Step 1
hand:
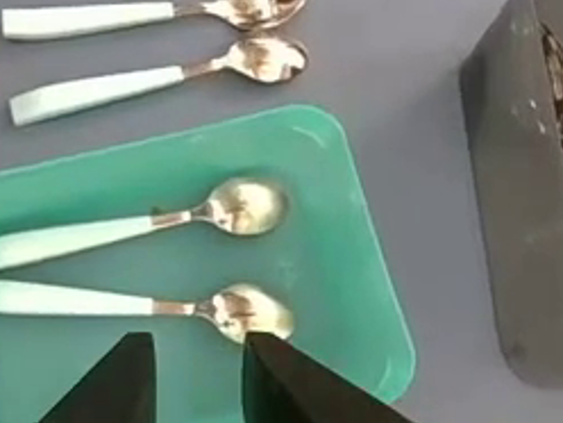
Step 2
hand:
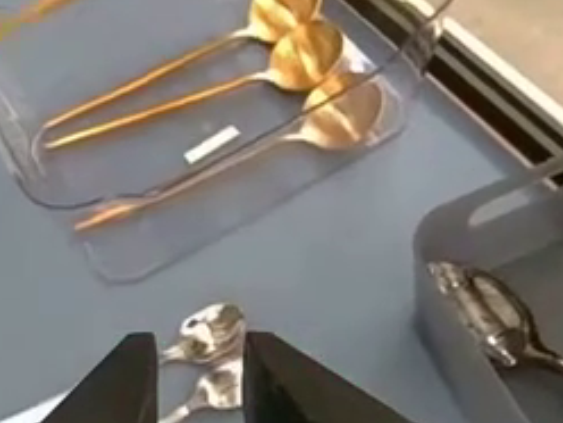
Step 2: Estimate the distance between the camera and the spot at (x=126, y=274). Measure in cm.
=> about 44.2 cm
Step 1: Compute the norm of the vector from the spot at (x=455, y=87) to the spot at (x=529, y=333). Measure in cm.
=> about 13.5 cm
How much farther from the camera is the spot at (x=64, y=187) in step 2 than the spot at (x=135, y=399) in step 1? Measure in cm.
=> 39.8 cm
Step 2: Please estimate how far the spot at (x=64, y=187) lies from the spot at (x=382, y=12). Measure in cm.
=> about 24.4 cm
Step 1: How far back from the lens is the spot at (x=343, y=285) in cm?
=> about 33.6 cm
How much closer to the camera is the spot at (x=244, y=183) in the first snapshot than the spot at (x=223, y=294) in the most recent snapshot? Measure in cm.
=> 6.9 cm
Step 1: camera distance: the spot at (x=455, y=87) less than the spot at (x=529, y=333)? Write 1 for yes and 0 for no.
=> 0
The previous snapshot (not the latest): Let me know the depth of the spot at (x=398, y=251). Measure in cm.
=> about 38.4 cm
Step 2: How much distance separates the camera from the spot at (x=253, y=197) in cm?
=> about 46.8 cm
